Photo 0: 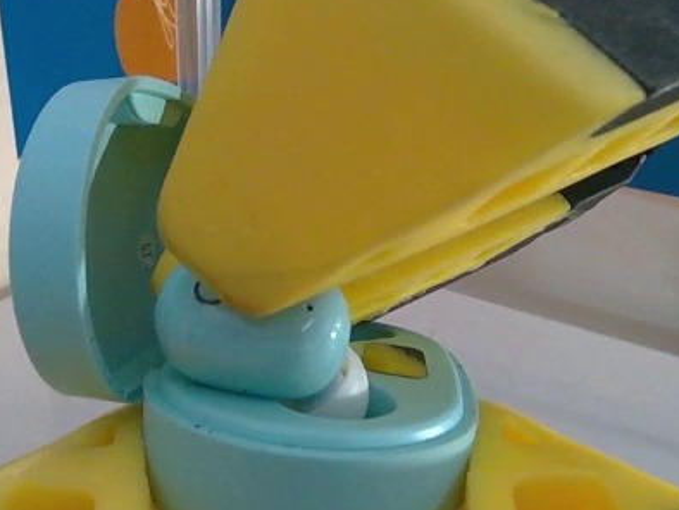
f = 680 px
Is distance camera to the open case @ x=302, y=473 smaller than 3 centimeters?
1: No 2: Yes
1
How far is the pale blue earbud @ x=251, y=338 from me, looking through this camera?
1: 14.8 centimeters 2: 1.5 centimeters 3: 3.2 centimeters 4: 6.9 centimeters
4
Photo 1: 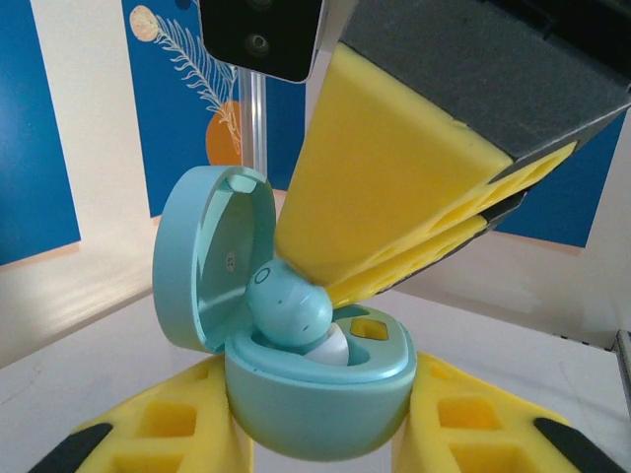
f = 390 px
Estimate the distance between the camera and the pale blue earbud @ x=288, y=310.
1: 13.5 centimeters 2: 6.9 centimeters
2
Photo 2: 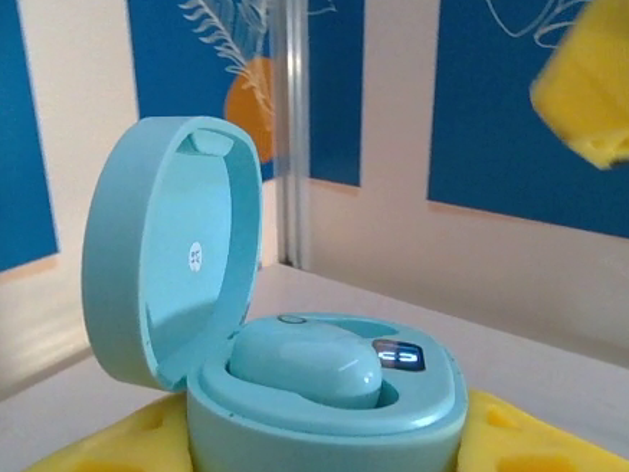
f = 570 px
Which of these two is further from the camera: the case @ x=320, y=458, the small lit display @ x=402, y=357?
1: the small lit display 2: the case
1
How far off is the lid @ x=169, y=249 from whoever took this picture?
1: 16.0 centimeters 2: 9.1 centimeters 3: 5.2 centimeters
2
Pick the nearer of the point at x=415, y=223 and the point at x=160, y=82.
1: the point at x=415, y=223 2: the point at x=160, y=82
2
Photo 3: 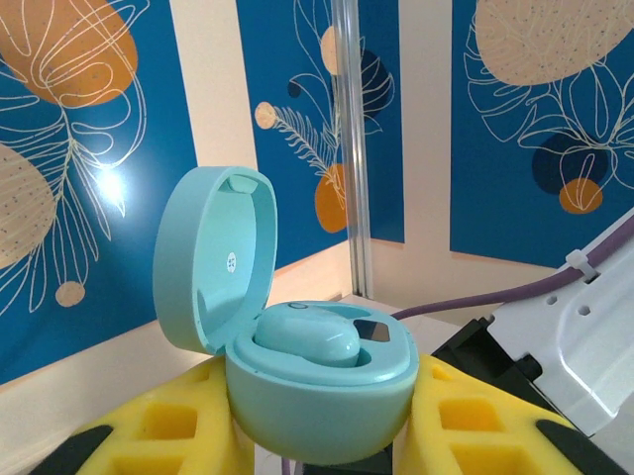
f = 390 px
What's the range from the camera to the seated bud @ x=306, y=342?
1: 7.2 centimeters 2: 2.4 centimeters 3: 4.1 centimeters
1
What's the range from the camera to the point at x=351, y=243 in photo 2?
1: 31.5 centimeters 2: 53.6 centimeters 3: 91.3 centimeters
3
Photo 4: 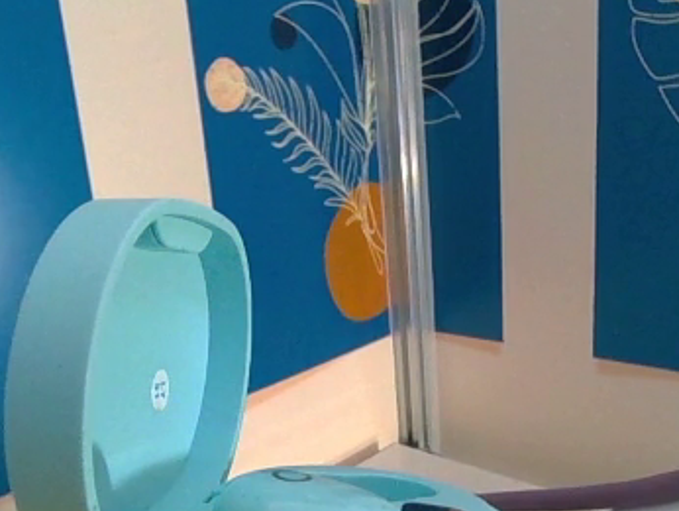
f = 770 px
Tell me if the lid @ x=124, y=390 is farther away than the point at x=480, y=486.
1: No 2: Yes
1
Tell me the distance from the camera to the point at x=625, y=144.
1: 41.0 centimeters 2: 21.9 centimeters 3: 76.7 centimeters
3
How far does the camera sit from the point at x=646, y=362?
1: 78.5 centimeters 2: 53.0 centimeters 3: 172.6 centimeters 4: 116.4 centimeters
1
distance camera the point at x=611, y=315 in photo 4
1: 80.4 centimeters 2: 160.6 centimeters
1
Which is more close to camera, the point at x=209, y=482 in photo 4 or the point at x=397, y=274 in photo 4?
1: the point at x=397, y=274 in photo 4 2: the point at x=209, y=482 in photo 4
2
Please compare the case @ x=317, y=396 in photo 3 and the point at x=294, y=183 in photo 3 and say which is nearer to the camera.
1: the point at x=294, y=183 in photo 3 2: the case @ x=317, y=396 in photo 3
2
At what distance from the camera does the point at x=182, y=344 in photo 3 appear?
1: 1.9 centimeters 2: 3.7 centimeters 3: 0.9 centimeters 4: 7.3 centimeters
4
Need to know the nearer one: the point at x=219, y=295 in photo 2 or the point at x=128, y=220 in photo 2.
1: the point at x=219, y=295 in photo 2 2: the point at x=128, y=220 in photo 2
2
